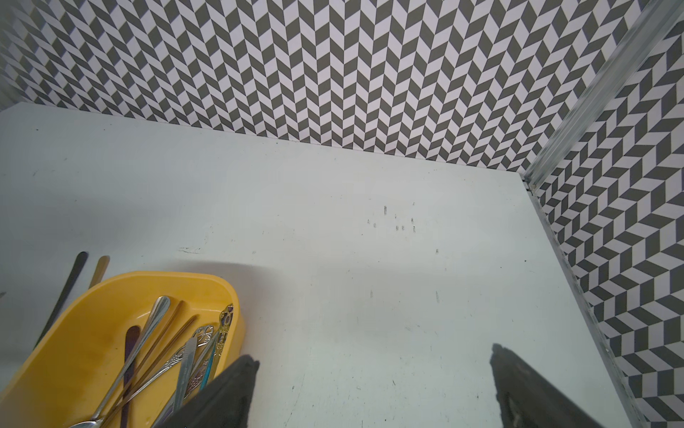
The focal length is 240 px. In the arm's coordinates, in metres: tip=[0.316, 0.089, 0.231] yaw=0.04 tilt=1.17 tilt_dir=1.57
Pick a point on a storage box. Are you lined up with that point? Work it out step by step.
Storage box: at (110, 285)
Where the gripper would land if it went straight down: (339, 411)
Error right in the picture ≈ -0.256 m
Error up in the picture ≈ 0.094 m
Picture right, in the arm's axes = (cos(yaw), sin(yaw)) = (cos(0.04), sin(0.04)) = (0.999, 0.040)
Picture up, in the arm's axes = (-sin(yaw), cos(yaw)) = (-0.040, 0.999)
Move = error right · picture right + error up · picture up = -0.256 · (0.999, 0.040) + 0.094 · (-0.040, 0.999) = (-0.260, 0.084) m
Goal = tip + move = (0.316, 0.089) + (-0.260, 0.084) = (0.056, 0.173) m
Distance to move = √((-0.260)² + 0.084²) = 0.273 m
Lined up (within 0.02 m)? 0.273 ≥ 0.02, so no
